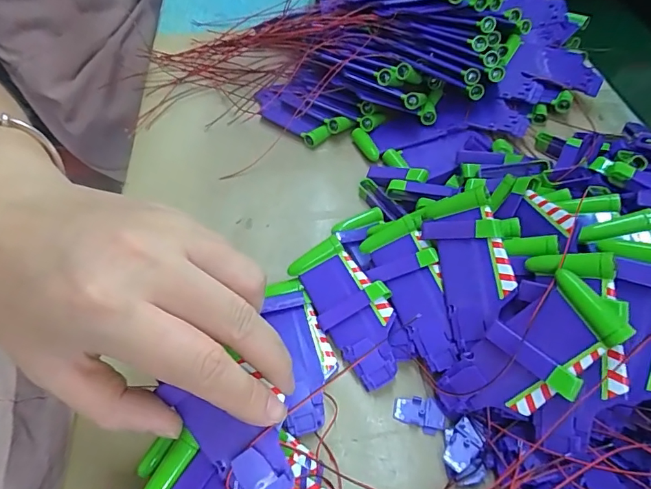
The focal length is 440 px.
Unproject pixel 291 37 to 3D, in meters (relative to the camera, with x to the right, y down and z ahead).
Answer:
(-0.032, -0.196, 0.415)

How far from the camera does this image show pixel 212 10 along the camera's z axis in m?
0.503

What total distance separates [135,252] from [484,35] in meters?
0.330

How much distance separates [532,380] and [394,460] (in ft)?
0.266

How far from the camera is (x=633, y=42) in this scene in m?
0.509

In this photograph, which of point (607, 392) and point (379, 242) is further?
point (379, 242)

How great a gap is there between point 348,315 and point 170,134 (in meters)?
0.239

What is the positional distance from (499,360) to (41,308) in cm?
19.2

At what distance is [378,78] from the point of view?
0.345 m

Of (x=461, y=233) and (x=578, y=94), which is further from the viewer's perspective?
(x=578, y=94)

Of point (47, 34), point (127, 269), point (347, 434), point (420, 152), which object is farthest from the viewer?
point (47, 34)

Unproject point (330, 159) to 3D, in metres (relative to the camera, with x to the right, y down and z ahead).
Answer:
(0.004, -0.070, 0.360)

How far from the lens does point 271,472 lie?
6.98 inches

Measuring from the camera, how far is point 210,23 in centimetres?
48.1

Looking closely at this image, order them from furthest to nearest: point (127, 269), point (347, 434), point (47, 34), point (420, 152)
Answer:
point (47, 34) → point (420, 152) → point (347, 434) → point (127, 269)

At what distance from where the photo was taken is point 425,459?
22.5cm

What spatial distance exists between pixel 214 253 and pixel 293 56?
299 millimetres

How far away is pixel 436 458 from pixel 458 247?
11.2cm

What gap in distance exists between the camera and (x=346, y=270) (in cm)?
26.8

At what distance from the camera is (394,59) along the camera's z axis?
34.7 centimetres

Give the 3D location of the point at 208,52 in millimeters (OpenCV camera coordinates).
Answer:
(-117, -192, 440)

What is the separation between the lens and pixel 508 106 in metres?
0.370

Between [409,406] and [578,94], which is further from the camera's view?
[578,94]
